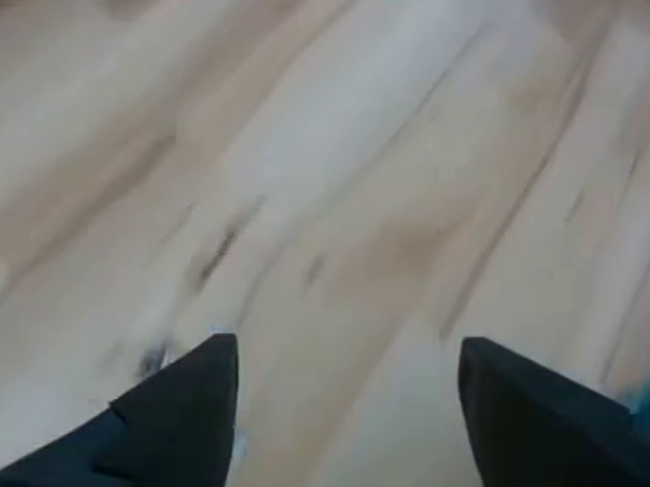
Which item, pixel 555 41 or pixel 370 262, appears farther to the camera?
pixel 555 41

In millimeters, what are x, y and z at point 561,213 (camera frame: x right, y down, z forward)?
(121, -15, 311)

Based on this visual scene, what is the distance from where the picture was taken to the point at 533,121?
328mm

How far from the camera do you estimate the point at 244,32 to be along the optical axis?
0.281 m

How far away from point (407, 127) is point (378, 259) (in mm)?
73

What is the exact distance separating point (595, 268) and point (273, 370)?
179 millimetres

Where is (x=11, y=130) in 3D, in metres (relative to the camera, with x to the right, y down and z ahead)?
(-0.122, -0.044, 0.226)

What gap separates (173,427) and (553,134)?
1.012ft

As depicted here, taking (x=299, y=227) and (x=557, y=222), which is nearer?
(x=299, y=227)

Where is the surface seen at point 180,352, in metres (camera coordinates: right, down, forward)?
(-0.054, 0.041, 0.220)

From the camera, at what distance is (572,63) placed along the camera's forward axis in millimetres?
356

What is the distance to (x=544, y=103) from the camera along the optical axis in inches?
13.23

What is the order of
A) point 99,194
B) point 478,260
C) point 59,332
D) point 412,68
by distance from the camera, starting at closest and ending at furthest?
point 59,332 → point 99,194 → point 478,260 → point 412,68

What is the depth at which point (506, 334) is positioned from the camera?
0.274 m

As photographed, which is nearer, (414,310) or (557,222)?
(414,310)

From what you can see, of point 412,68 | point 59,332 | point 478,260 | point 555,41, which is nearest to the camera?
point 59,332

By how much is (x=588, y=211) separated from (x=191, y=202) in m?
0.208

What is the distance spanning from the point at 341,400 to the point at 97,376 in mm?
93

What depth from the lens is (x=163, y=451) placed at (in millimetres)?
63

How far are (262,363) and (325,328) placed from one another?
0.100ft

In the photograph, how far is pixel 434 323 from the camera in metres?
0.263

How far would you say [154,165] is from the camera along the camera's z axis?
0.242 m

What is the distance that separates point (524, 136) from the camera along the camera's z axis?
32.1 centimetres
